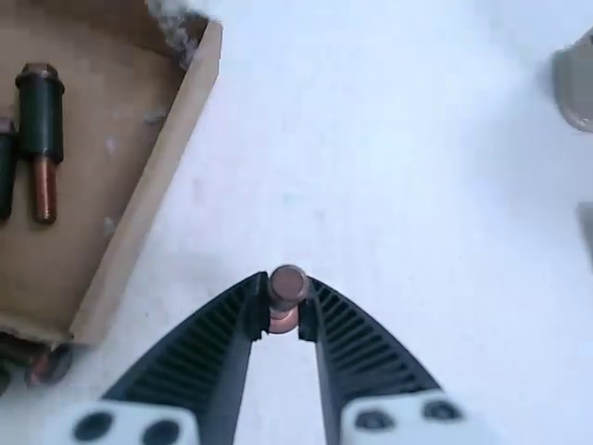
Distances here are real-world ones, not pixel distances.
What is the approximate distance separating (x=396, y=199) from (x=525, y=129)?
0.382 feet

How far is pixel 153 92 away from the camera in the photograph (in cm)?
22.5

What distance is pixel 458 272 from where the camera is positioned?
0.780 ft

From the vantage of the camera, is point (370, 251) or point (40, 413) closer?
point (40, 413)

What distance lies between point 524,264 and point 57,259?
0.249 meters

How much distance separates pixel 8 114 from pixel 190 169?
8.9 centimetres

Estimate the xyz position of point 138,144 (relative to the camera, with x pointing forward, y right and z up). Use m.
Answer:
(0.214, -0.086, 0.040)

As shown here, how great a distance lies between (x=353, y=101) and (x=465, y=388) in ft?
0.573

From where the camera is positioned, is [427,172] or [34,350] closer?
[34,350]

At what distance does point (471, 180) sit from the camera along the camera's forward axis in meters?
0.260

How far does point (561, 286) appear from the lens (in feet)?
0.820

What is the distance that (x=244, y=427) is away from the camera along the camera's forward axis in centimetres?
18.8

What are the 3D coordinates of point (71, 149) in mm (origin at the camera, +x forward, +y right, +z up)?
(205, -115, 36)

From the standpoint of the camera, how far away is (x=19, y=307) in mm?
180

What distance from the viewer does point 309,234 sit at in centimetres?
22.5

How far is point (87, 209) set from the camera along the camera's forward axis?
0.651 feet

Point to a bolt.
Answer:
[288, 286]
